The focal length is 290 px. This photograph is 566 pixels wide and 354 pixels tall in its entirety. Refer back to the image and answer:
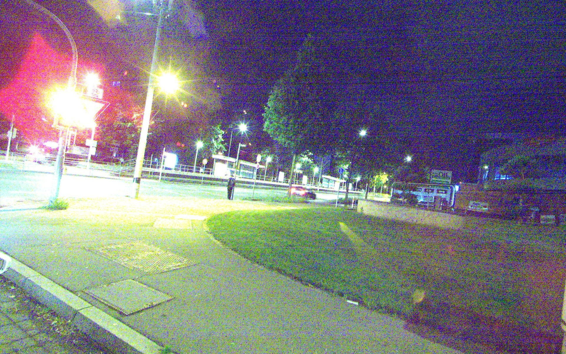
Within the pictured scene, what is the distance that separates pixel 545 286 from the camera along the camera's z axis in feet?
14.7

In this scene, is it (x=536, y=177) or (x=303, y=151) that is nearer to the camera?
(x=536, y=177)

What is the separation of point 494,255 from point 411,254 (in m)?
1.62

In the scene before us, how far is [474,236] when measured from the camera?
21.2ft

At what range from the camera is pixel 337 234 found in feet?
21.0

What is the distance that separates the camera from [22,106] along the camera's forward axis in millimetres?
40583

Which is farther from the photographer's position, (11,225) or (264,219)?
(11,225)

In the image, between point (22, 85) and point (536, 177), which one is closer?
point (536, 177)

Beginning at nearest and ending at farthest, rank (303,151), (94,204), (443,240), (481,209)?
(443,240) → (94,204) → (303,151) → (481,209)

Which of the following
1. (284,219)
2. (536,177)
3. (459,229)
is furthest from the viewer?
(536,177)

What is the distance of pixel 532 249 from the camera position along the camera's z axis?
6170 millimetres

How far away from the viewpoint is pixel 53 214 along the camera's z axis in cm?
756

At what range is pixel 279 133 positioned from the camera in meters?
25.8

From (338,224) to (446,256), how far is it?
7.83 ft

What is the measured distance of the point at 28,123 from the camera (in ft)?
140

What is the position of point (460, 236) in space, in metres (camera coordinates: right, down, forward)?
(3.86, 1.07, 6.36)

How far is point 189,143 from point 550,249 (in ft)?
173

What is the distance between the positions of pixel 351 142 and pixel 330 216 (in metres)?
27.7

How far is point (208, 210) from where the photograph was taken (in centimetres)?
1149

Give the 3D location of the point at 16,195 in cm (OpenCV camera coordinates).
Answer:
(-973, 38, 1054)

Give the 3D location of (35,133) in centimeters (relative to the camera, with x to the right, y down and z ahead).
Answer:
(-3624, -720, 4245)

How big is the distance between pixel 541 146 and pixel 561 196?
628 inches

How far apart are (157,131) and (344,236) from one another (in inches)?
1884
